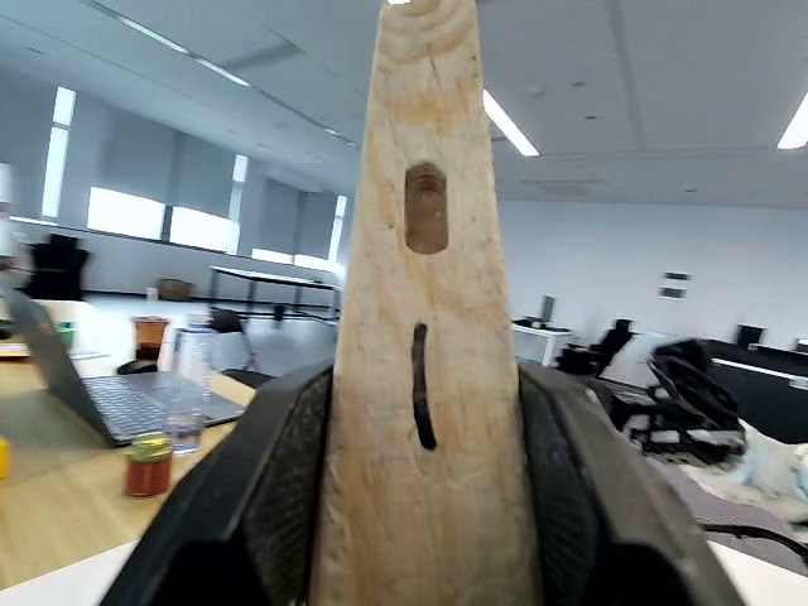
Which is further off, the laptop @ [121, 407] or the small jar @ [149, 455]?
The laptop
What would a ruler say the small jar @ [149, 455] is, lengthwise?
7.6 centimetres
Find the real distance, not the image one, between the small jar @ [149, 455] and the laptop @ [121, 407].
26.3 centimetres
